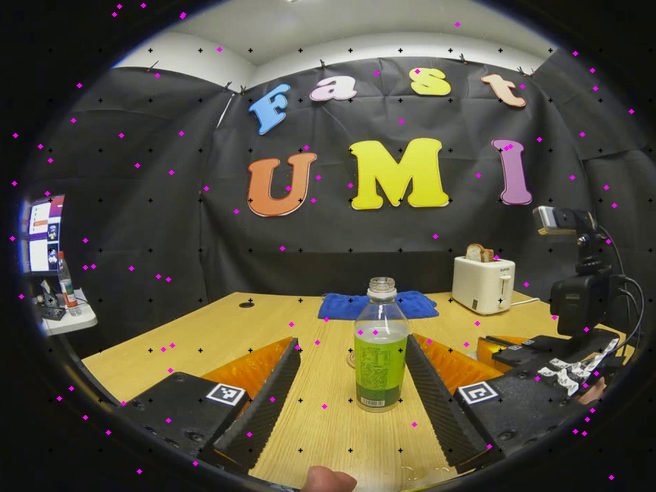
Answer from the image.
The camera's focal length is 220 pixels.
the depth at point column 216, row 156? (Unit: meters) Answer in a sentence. It's roughly 0.845 m from the lens.
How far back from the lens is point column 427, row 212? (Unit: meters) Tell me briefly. Somewhere near 0.637 m.
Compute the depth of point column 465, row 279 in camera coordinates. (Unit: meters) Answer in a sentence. The depth is 0.503 m.
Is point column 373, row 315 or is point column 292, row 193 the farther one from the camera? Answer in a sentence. I think point column 292, row 193.
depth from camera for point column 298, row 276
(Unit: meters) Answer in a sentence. Point column 298, row 276 sits about 0.746 m away.
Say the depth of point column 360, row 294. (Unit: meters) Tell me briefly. Maybe 0.707 m.
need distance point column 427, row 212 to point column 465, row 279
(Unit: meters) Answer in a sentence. That's roughly 0.271 m.
